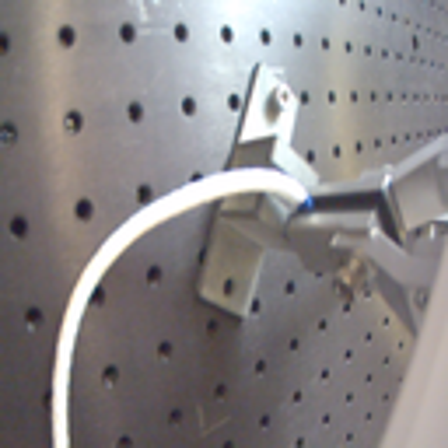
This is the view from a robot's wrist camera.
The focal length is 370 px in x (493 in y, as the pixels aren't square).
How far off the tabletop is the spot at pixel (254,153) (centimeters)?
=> 1.6
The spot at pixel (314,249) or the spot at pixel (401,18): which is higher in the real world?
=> spot at pixel (314,249)
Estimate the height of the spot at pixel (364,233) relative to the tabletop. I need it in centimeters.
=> 7.5
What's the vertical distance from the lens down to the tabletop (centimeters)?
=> 13.4
